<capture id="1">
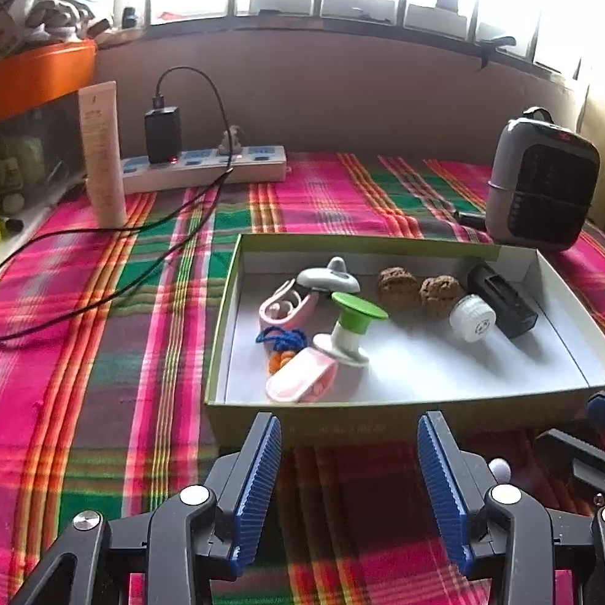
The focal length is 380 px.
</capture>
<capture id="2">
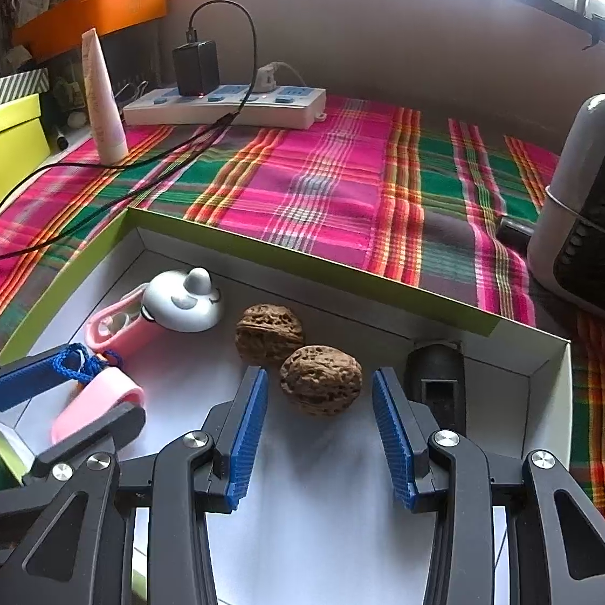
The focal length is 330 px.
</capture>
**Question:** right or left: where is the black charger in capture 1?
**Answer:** right

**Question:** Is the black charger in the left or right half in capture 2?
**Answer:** left

